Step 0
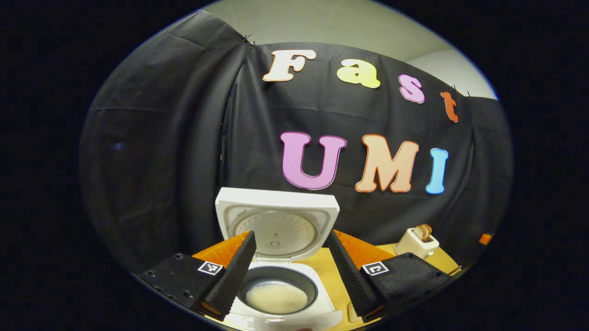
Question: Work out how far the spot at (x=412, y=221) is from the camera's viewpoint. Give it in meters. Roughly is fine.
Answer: 0.59 meters

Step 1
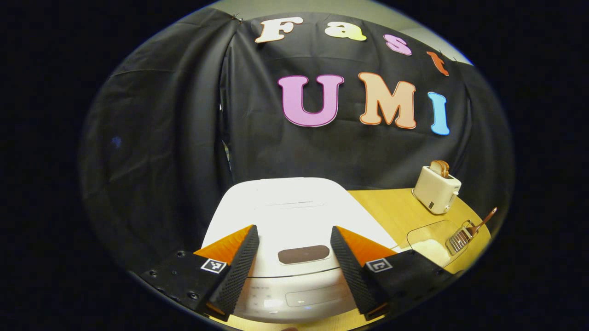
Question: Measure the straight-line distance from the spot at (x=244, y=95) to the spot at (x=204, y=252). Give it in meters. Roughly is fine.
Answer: 0.70 meters

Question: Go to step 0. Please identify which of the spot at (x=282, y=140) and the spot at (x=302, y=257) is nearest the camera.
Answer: The spot at (x=302, y=257)

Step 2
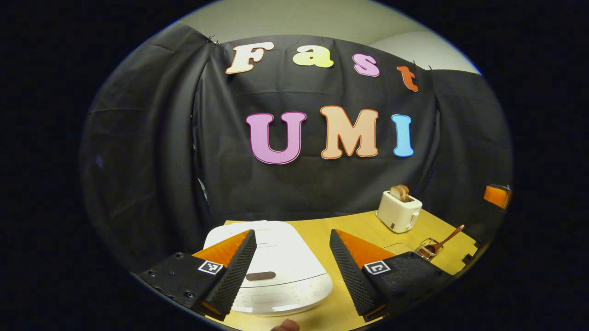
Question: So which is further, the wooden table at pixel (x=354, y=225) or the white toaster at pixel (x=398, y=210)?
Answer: The wooden table

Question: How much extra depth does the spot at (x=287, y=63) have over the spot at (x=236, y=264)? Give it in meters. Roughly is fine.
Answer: 0.51 meters

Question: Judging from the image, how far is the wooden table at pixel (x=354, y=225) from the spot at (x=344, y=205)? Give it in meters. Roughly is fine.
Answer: 0.20 meters

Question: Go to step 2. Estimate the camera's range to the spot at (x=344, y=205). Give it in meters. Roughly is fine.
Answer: 0.79 meters

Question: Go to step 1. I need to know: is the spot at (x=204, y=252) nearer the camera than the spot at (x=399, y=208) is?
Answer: Yes

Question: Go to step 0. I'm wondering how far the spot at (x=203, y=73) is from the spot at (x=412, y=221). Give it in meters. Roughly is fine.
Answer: 1.34 meters

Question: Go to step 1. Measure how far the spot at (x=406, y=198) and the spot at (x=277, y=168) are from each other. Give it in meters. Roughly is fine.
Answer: 0.63 meters

